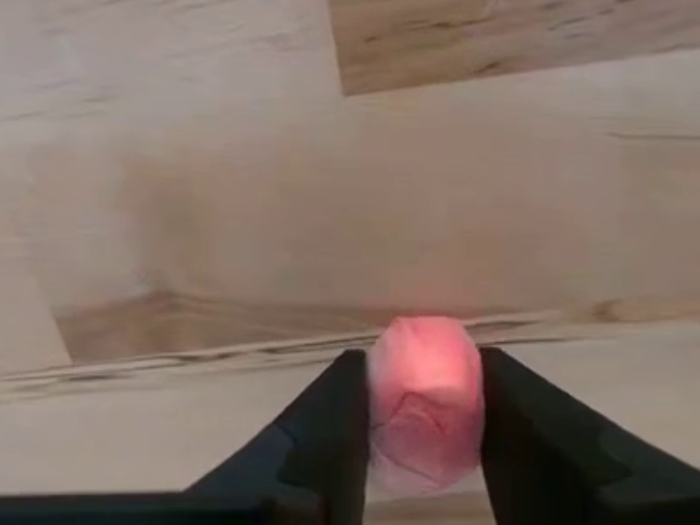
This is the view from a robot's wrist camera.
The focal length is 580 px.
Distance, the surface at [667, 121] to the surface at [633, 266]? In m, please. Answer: Somewhere around 0.027m.
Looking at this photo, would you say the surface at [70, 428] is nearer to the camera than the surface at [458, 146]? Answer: nope
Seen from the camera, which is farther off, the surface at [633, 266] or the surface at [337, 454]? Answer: the surface at [633, 266]
